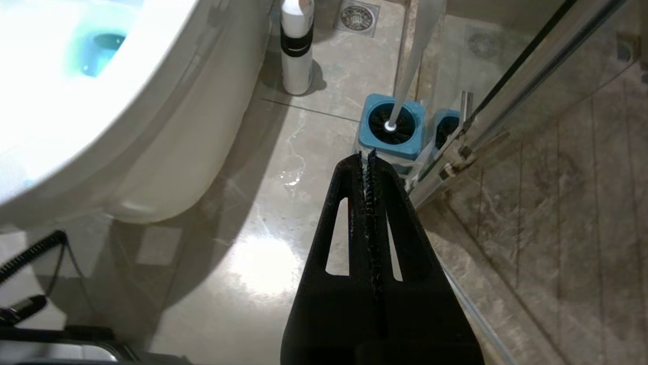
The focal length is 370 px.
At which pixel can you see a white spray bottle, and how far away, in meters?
[295, 42], 0.658 meters

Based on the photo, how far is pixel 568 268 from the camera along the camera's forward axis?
0.698 metres

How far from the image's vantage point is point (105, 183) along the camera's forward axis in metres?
0.373

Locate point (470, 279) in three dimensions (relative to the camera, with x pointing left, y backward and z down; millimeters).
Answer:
(-262, -648, 173)

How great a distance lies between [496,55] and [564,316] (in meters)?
0.592

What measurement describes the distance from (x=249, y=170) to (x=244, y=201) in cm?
6.4

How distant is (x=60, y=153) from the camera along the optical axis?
11.77 inches

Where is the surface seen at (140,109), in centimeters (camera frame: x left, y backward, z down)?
(17.1, -34.2, -6.8)

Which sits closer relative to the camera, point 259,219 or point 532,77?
point 532,77

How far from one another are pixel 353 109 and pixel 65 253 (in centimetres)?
63.4

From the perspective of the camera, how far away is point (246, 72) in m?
0.738

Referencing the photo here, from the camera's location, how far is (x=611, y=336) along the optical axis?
2.163 feet

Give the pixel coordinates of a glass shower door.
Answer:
[558, 150]

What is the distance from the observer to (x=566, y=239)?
2.352 ft

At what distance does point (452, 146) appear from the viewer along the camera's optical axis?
1.434 feet

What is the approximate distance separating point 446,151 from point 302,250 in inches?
13.96

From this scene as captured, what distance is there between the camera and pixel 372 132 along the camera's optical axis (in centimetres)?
59.9

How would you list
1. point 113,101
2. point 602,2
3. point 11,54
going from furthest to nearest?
point 11,54 → point 113,101 → point 602,2

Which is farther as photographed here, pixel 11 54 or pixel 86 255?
pixel 86 255

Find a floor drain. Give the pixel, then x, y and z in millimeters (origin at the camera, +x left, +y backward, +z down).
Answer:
(357,17), at (-83, -910, -409)
